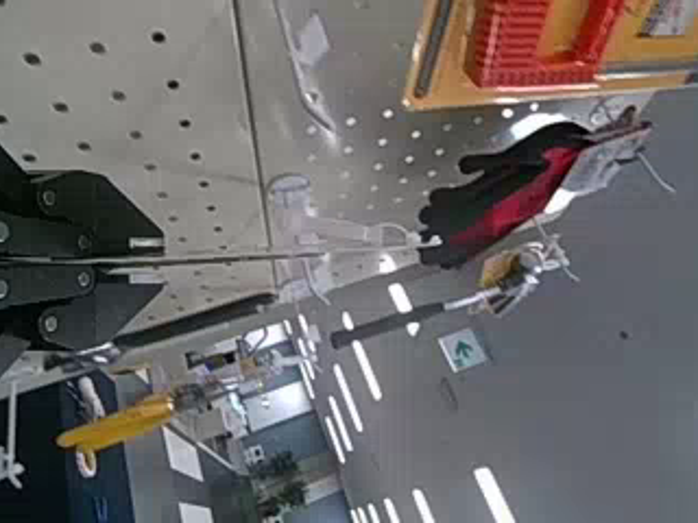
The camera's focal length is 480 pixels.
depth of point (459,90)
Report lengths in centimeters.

23 cm

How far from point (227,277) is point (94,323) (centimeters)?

34 cm

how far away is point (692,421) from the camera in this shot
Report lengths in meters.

1.54 m

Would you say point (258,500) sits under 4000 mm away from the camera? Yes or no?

no

